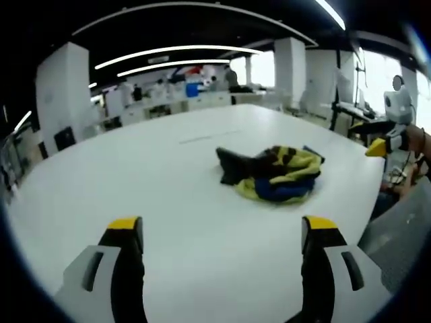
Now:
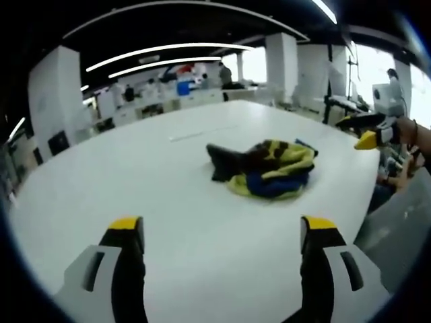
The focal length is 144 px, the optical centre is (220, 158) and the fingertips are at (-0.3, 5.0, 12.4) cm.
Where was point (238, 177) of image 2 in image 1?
[247, 181]
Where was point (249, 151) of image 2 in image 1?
[258, 156]
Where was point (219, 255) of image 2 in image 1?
[225, 256]
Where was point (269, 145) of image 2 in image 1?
[277, 150]
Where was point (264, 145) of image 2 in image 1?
[273, 151]
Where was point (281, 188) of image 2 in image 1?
[288, 193]
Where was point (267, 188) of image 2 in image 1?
[274, 192]
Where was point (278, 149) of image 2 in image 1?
[286, 155]
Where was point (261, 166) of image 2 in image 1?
[269, 171]
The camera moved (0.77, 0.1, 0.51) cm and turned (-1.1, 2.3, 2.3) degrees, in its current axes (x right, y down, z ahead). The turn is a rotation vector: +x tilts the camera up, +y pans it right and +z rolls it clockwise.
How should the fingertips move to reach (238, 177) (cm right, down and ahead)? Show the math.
In image 1: (247, 181)
Lens distortion: small
Corrected for the turn = (247, 181) rotated by (1.1, -2.3, -2.3) degrees = (242, 177)
Shift in x = 242 - 238 = 4 px, too small to triangulate
Depth by eye ~ 28.1 cm
Right of the camera ~ 3.6 cm
Down from the camera ~ 3.9 cm
Offset = (right, down, depth) - fingertips = (3.6, 3.9, 28.1) - (-0.3, 5.0, 12.4) = (3.9, -1.1, 15.7) cm
Between the fingers? no
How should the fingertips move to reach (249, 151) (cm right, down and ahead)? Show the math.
In image 1: (258, 156)
Lens distortion: small
Corrected for the turn = (258, 156) rotated by (1.1, -2.3, -2.3) degrees = (252, 152)
Shift in x = 252 - 249 = 3 px, too small to triangulate
Depth by eye ~ 28.5 cm
Right of the camera = (x - centre x) * depth / focal length = (249 - 220) * 28.5 / 144 = 5.7 cm
Down from the camera = (y - centre y) * depth / focal length = (151 - 158) * 28.5 / 144 = -1.4 cm
Offset = (right, down, depth) - fingertips = (5.7, -1.4, 28.5) - (-0.3, 5.0, 12.4) = (6.0, -6.4, 16.1) cm
Between the fingers? no
